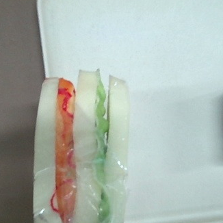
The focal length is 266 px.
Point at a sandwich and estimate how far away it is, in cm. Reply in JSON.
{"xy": [81, 198], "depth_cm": 10.3}
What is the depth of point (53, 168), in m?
0.10
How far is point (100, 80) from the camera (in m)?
0.13
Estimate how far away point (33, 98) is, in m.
0.26
